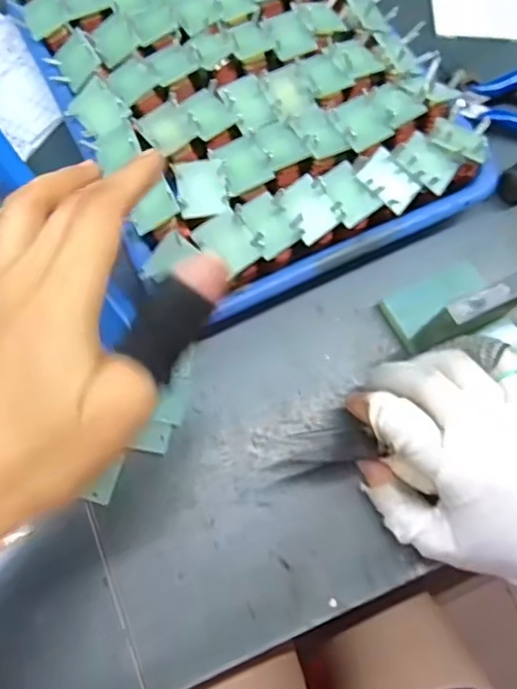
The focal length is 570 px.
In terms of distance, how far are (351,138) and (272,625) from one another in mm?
284

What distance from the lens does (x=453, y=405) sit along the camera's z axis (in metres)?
0.295

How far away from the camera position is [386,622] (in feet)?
1.814

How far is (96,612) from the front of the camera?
11.92 inches

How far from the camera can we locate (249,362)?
0.353 meters

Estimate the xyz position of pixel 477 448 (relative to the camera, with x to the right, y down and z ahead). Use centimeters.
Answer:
(10.2, 4.8, 28.7)

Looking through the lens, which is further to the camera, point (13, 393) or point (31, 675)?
point (31, 675)

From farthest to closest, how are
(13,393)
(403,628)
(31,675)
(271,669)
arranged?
(403,628) > (271,669) > (31,675) > (13,393)

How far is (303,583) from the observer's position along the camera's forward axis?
0.316 metres

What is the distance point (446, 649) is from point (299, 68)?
1.678 ft

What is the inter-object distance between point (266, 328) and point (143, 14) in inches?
9.37

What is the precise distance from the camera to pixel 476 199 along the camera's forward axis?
14.80 inches

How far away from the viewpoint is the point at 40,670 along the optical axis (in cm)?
29.0

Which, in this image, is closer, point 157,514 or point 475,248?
point 157,514

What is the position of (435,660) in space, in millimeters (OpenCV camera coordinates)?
(153, 277, 544)

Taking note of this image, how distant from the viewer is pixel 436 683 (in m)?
0.530

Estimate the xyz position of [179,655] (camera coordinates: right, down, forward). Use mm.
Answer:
(-41, 156, 298)

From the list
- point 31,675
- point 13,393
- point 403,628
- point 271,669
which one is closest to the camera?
point 13,393

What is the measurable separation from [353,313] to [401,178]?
9.0cm

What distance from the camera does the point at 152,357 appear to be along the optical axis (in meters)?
0.193

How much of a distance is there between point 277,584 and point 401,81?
1.060 feet

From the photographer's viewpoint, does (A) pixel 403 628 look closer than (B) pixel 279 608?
No

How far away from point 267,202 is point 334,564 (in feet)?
0.674
